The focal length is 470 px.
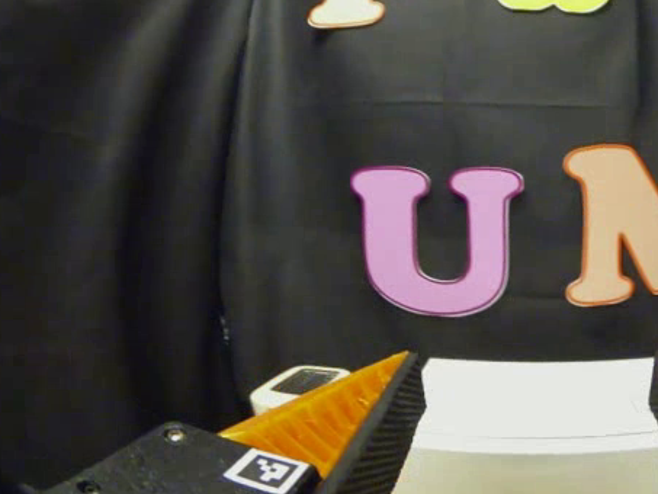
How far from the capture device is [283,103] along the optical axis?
92.0 cm

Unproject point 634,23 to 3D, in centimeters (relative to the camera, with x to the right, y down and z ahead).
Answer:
(50.6, -44.0, 58.5)

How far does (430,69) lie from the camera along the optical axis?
30.20 inches

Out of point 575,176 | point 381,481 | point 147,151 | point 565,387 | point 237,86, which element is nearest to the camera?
point 381,481

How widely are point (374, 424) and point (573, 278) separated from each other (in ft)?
2.16

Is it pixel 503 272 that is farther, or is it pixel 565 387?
pixel 503 272

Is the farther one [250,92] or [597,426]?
[250,92]

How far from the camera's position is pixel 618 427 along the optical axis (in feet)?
1.29

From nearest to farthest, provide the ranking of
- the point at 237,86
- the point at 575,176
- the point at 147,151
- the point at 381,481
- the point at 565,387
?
the point at 381,481, the point at 565,387, the point at 575,176, the point at 147,151, the point at 237,86

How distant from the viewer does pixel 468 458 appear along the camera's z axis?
0.43 meters

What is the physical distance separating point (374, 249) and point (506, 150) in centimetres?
30.5

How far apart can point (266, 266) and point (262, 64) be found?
18.74 inches

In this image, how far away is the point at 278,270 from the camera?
0.94 metres

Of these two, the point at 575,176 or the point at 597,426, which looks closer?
the point at 597,426

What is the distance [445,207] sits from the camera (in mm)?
760

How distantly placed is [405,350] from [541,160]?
1.475 ft

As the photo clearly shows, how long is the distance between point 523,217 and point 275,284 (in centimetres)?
50.8

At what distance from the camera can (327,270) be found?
88.3 centimetres

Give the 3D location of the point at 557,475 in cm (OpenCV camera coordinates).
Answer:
(19.6, 28.6, 39.7)

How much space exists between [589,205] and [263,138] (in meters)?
0.65

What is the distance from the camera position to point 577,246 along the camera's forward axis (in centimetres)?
65.5

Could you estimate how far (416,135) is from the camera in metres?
0.78

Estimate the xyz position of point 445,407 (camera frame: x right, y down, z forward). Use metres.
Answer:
(0.118, 0.221, 0.522)
